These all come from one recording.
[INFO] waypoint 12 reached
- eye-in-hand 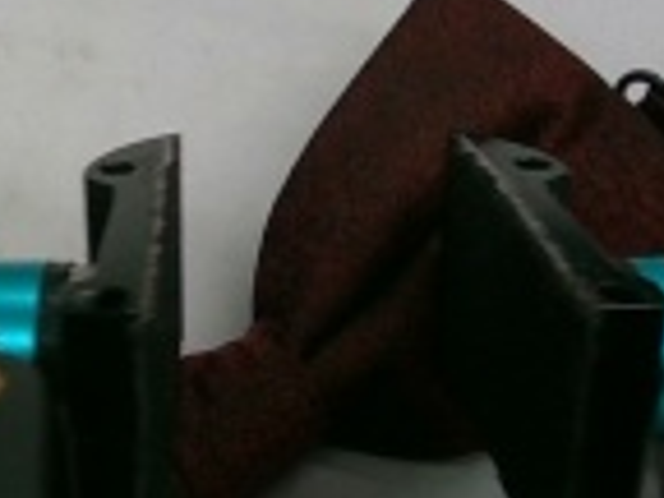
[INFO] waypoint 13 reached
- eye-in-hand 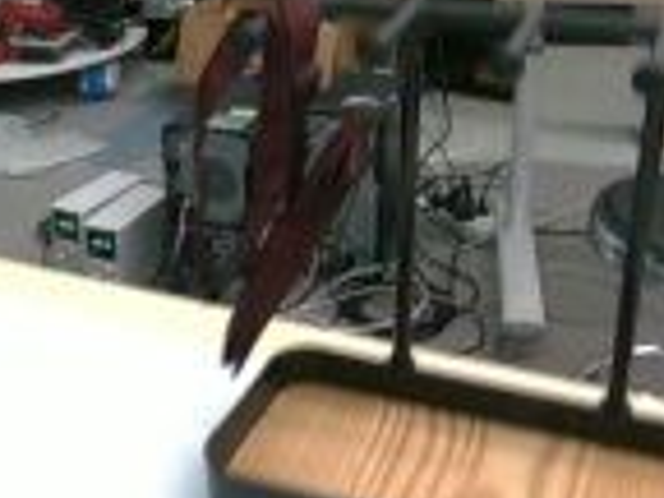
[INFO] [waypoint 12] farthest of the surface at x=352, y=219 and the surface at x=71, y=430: surface at x=352, y=219
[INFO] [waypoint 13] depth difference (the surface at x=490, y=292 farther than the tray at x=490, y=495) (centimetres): 152.9
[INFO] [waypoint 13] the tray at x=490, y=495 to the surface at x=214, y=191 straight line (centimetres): 136.0
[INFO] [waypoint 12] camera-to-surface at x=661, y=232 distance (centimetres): 10.2
